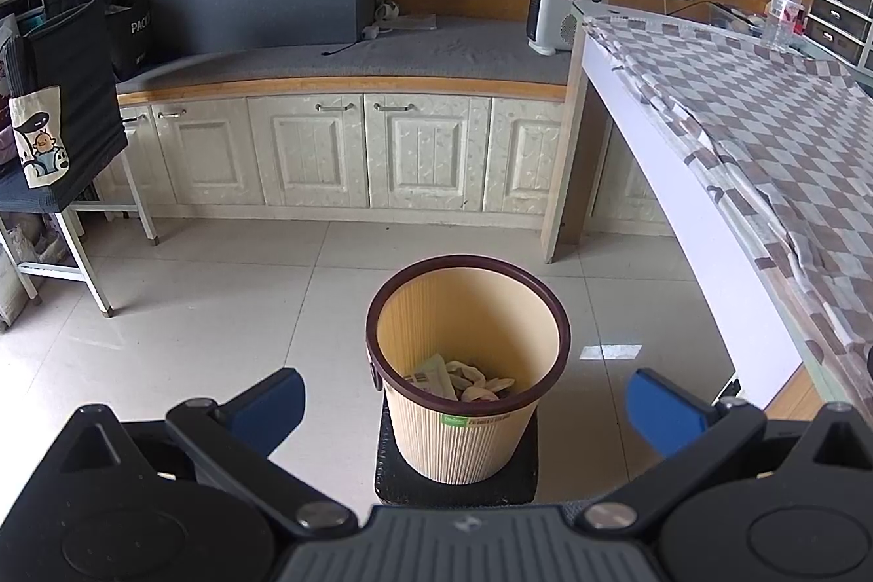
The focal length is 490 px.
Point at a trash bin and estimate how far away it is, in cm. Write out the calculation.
Location: (479, 311)
Endpoints: (399, 450), (510, 264)
Apparent size = √((510 - 399)² + (450 - 264)²) = 217 px
True size ≈ 32.0 cm
Depth = focal length · true size / apparent size = 490 · 32.0 / 217 = 72.3 cm
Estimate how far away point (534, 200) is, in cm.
152.5
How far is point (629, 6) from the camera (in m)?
1.620
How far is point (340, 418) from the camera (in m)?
1.041
